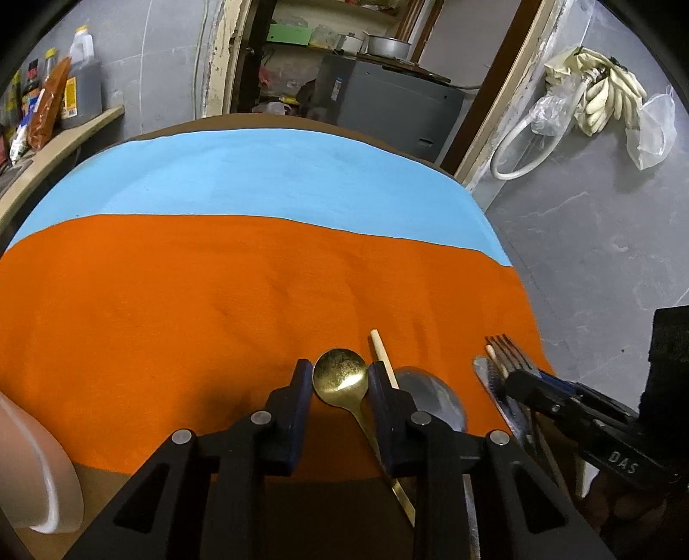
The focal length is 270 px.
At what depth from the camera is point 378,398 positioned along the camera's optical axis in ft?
0.291

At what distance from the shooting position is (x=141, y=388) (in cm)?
8.8

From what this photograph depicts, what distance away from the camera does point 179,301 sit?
11.6 centimetres

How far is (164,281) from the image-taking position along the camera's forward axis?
0.118 metres

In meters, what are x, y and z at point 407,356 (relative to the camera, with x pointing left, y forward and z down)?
(-0.036, 0.138, 0.030)

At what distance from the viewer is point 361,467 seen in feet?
0.329

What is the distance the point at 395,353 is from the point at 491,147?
2.445 ft

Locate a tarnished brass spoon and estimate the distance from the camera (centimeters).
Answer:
(340, 377), 11.4 centimeters

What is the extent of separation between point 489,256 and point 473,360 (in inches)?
5.26

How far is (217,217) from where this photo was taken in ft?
0.498

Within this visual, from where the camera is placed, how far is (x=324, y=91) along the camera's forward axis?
878 mm

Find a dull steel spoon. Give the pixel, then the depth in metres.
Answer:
(431, 394), 0.123 metres

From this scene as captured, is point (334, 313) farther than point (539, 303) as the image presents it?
No

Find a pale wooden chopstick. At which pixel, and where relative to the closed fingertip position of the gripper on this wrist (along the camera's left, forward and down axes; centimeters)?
(381, 351), offset (-2.1, 0.0, -0.9)

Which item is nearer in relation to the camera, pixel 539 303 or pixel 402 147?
pixel 539 303

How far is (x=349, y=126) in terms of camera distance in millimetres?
814

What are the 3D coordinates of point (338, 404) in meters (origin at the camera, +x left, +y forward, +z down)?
(0.001, 0.113, 0.047)

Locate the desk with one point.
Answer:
[105,488]

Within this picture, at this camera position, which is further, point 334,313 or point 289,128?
point 289,128

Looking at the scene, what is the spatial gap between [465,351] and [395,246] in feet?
0.291

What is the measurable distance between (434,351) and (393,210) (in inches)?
5.00
